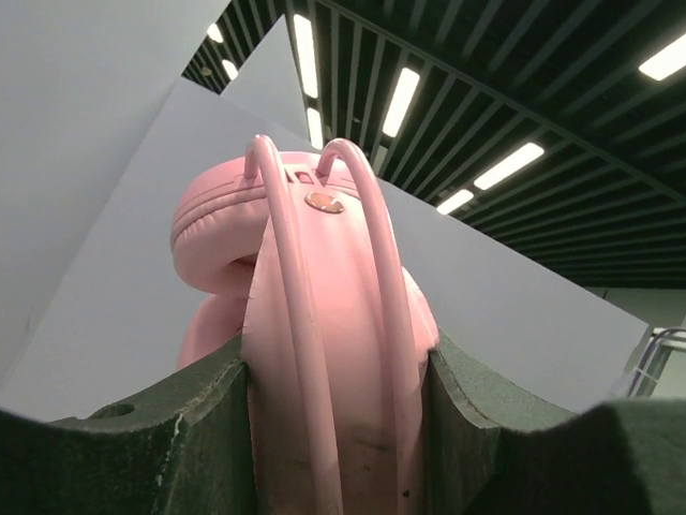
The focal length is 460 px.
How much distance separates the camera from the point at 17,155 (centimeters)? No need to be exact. approximately 66 cm
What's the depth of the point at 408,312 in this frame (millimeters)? approximately 106 mm
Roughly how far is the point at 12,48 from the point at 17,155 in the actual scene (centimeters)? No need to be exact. approximately 14 cm
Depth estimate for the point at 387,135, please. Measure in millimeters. approximately 3432 mm
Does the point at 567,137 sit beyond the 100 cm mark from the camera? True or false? true
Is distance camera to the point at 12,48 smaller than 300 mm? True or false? false
